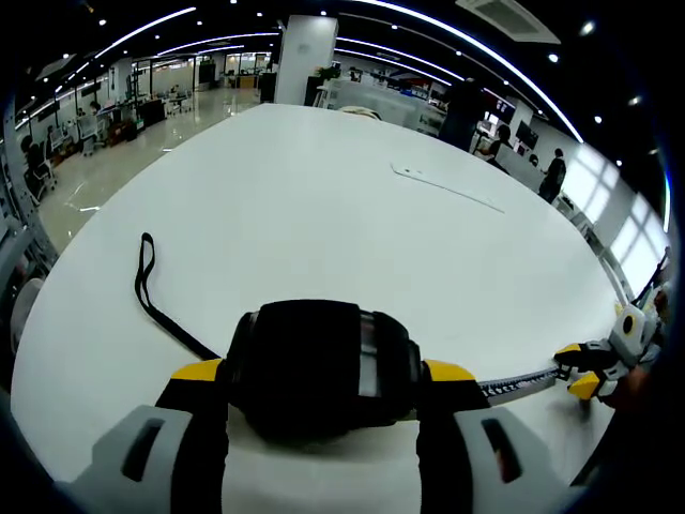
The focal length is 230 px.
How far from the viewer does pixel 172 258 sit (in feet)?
0.544

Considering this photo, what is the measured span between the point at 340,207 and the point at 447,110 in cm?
296.0

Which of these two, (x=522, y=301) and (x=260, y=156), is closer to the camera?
(x=522, y=301)

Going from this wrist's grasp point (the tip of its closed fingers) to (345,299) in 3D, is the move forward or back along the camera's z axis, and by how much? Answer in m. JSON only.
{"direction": "forward", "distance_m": 0.059}

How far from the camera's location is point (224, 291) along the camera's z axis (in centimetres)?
15.7

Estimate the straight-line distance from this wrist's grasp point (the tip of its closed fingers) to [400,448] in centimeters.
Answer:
7.3

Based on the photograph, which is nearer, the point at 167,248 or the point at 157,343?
the point at 157,343

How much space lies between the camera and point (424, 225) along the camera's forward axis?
0.273 m

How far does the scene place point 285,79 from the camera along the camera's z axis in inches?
142.00

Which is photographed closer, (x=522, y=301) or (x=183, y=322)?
(x=183, y=322)

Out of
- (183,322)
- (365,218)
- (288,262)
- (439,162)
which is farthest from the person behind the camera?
(439,162)

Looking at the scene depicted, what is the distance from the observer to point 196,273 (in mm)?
162

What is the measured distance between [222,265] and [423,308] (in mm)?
175

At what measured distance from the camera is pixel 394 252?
8.83 inches

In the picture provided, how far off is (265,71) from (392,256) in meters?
5.794

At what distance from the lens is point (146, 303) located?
0.130 m

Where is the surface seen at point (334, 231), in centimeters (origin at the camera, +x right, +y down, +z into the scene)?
(0.1, -2.9, 22.8)

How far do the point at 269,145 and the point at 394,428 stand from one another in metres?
0.449

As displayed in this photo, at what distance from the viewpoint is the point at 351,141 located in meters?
0.468

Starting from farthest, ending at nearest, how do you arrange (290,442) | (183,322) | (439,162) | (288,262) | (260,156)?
(439,162)
(260,156)
(288,262)
(183,322)
(290,442)

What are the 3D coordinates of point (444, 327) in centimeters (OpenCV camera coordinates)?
(9.5, 5.7, 17.1)

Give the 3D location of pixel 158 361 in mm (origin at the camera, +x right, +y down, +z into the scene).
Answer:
(-118, 68, 107)

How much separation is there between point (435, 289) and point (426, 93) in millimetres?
6295

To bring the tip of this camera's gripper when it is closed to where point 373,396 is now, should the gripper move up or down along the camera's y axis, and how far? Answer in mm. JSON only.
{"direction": "up", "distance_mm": 17}

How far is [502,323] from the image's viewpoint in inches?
7.22

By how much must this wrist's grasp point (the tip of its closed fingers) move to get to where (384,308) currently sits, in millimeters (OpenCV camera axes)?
(37, -20, 60)

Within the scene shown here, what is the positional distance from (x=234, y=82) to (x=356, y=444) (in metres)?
6.425
